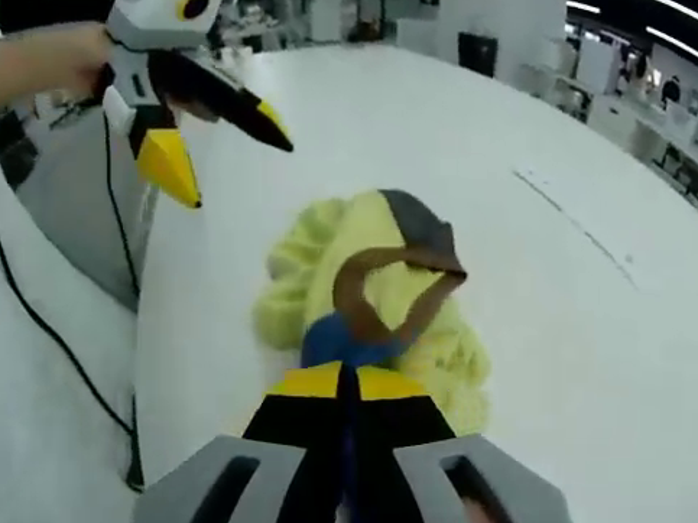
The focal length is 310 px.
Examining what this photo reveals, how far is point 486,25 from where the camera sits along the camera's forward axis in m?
2.016

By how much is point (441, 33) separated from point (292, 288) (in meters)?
2.344

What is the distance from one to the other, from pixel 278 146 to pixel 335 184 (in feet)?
0.605

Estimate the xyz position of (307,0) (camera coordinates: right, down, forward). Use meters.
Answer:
(-0.839, -5.065, 4.360)

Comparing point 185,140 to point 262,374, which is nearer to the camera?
point 262,374

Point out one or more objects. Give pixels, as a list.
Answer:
- yellow garment [375, 281]

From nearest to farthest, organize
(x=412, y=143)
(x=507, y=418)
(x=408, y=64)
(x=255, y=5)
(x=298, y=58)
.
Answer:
(x=507, y=418) < (x=412, y=143) < (x=408, y=64) < (x=298, y=58) < (x=255, y=5)

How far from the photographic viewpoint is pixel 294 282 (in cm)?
25.2

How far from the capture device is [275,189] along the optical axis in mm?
407

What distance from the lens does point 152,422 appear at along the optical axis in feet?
0.606

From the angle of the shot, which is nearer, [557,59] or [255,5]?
[557,59]

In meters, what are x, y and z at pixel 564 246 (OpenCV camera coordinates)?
(0.279, -0.013, 0.328)

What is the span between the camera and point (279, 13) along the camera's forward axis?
14.353 ft

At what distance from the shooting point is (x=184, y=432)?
184mm

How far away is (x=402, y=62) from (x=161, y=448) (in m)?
1.483

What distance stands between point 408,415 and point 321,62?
1401mm

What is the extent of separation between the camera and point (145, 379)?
0.691 ft

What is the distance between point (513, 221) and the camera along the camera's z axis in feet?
1.184
